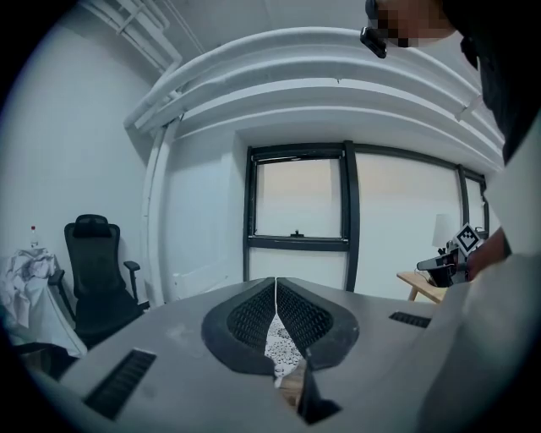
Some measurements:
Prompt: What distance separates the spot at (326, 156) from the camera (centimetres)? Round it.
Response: 99 cm

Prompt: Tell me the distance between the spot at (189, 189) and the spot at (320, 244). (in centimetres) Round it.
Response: 117 cm

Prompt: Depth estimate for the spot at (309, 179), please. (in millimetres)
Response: 1048 mm

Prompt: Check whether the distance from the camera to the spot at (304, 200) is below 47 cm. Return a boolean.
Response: false

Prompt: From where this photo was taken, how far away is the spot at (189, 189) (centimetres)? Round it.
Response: 95 cm

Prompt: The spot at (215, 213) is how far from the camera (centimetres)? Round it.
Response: 87 cm

